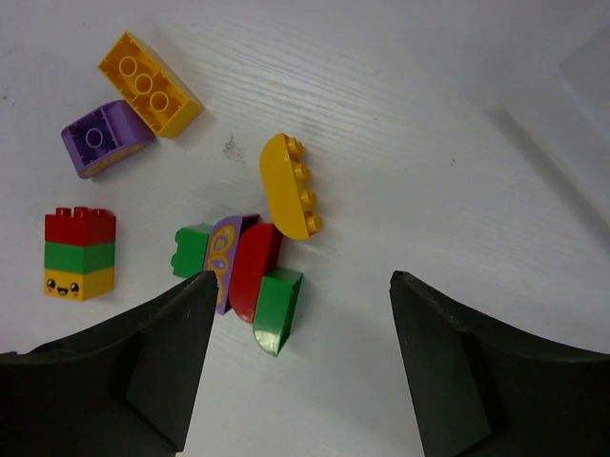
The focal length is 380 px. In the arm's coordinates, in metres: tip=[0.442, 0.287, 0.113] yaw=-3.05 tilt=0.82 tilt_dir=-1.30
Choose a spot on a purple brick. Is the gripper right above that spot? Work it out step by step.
Purple brick: at (107, 135)
Spot straight below the gripper: (333, 250)
Gap right in the picture ≈ -0.149 m
Gap up in the picture ≈ 0.078 m
Picture right, in the arm's axes = (cos(yaw), sin(yaw)) = (cos(-3.05), sin(-3.05)) = (-0.996, -0.091)
Picture up, in the arm's axes = (-sin(yaw), cos(yaw)) = (0.091, -0.996)
Move = gap right × picture right + gap up × picture up = -0.149 × (-0.996, -0.091) + 0.078 × (0.091, -0.996) = (0.156, -0.064) m
Target = tip + move = (0.442, 0.287) + (0.156, -0.064) = (0.598, 0.223) m
Distance to move = √(0.156² + (-0.064)²) = 0.169 m
Lined up (within 0.02 m)? 0.169 ≥ 0.02, so no
